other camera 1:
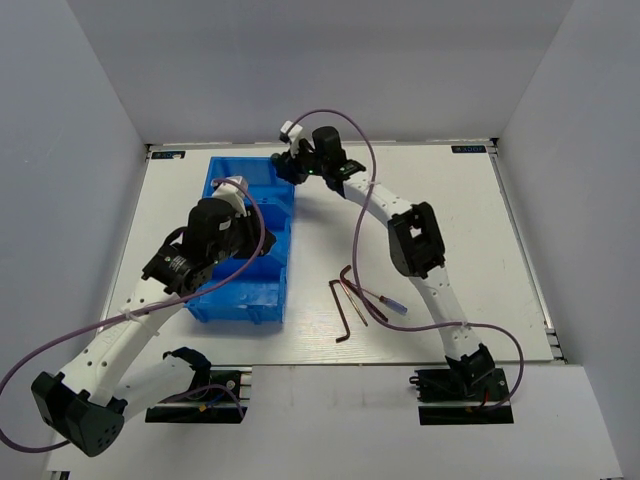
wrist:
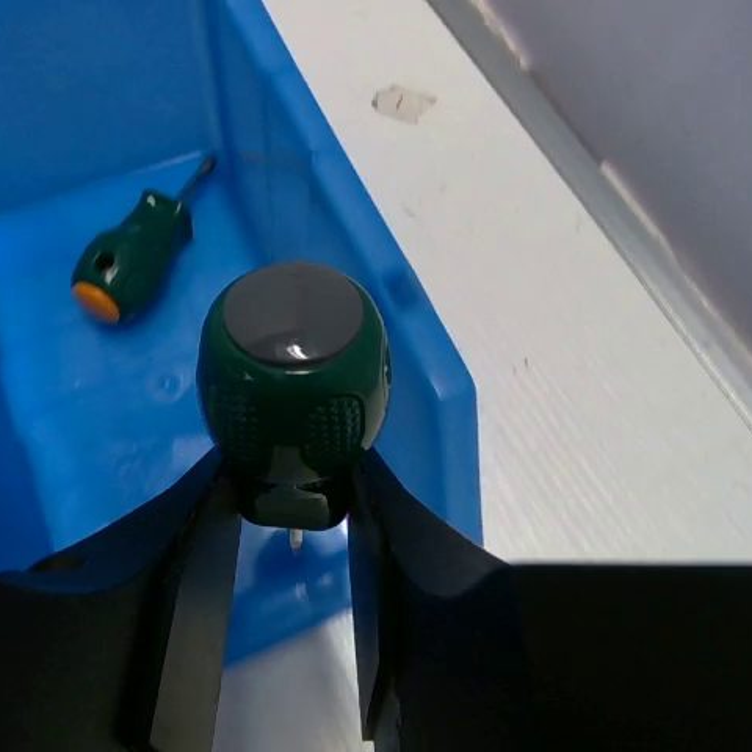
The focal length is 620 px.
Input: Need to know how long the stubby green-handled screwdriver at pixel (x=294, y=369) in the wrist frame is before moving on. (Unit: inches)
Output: roughly 2.2 in
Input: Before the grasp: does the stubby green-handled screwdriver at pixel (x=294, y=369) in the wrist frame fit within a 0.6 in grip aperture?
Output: no
